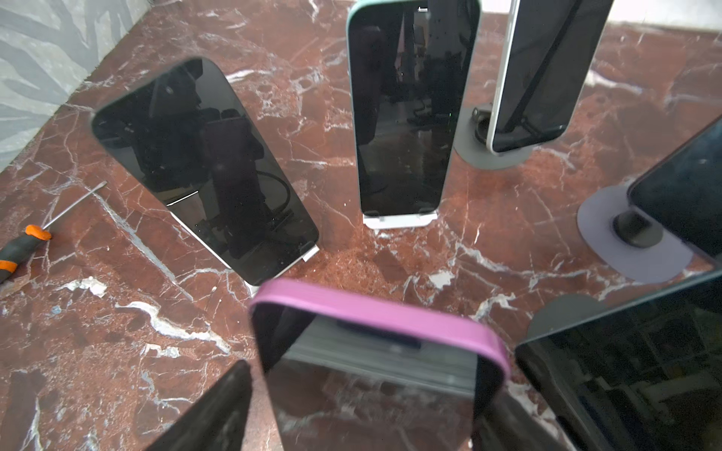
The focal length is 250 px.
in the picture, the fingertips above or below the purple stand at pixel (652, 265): below
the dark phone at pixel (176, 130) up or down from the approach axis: up
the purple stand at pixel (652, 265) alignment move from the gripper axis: right 251 millimeters and down 33 millimeters
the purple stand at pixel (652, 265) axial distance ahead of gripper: 117 millimeters
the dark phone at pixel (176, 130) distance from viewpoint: 143 millimeters
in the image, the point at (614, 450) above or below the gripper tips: below
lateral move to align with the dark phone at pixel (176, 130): left 100 millimeters
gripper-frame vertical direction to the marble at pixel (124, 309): down
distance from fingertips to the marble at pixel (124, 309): 262 millimeters
